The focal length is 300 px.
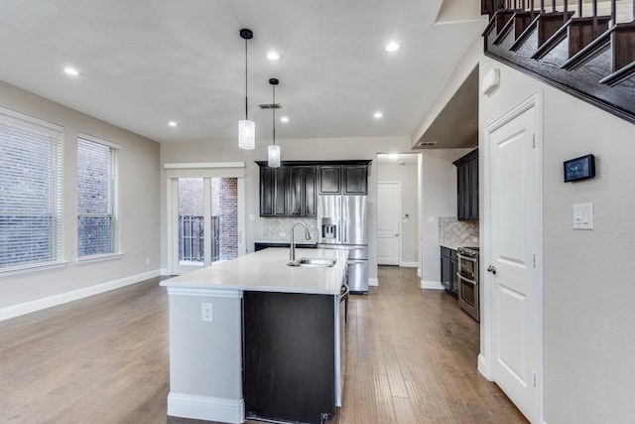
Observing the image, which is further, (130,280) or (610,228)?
(130,280)

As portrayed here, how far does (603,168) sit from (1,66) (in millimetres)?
5187

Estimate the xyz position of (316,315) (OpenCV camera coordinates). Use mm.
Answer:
(-9, 646, 1887)

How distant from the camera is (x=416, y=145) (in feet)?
17.6

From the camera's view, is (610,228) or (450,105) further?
(450,105)

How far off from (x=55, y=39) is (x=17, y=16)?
1.01 feet

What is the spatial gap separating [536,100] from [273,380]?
2.35 m

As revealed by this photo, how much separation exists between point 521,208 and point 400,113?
2.93 m

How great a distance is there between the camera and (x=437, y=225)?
5566 mm

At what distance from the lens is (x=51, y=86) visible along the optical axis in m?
3.73

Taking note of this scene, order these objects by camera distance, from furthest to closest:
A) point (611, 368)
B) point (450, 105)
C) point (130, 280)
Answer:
point (130, 280) > point (450, 105) > point (611, 368)

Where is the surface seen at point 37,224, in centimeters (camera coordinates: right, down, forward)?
(-379, 17, 407)

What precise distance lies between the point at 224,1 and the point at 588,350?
3.01 meters

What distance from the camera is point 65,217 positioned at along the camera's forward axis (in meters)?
4.41

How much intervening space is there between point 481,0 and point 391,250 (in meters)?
6.28

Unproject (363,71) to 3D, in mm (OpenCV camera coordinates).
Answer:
(499, -1512, 3256)

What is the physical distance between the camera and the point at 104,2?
2.21 m

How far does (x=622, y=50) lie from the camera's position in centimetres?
124

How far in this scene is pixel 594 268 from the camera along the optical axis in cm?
138

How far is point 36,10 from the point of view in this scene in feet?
7.61

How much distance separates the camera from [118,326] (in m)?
3.54

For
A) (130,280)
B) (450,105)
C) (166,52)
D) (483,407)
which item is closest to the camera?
(483,407)

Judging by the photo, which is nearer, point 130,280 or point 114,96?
point 114,96
